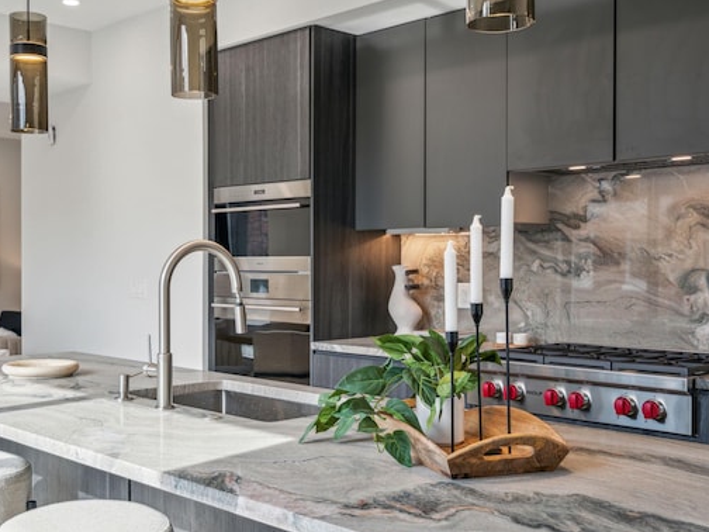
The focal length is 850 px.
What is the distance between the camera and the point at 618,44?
3167 millimetres

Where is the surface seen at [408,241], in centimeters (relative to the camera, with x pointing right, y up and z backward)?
(27, 12, -431)

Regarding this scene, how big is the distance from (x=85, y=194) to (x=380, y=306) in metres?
2.27

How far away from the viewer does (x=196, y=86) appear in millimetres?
2232

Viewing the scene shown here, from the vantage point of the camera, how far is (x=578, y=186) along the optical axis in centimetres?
367

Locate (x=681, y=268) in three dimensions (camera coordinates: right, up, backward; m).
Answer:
(1.27, -0.01, -3.34)

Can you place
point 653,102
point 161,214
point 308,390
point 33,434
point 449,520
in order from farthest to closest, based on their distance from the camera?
point 161,214 → point 653,102 → point 308,390 → point 33,434 → point 449,520

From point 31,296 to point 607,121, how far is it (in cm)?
431

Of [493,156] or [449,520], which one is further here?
[493,156]

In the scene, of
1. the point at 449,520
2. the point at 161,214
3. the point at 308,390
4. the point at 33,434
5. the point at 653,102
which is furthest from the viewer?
the point at 161,214

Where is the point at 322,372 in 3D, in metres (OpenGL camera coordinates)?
(-0.15, -0.49, -3.91)

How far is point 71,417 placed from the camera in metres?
2.12

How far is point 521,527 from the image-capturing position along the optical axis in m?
1.25

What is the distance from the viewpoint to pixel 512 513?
1.32m

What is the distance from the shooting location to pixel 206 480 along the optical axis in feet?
4.98

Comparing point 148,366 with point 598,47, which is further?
point 598,47

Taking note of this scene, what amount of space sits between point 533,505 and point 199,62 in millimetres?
1437

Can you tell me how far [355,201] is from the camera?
4.14 metres

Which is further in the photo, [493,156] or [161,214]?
[161,214]

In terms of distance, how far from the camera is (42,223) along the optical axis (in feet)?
19.2

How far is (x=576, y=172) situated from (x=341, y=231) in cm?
112

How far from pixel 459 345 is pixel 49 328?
463cm

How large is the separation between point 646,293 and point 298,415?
168cm
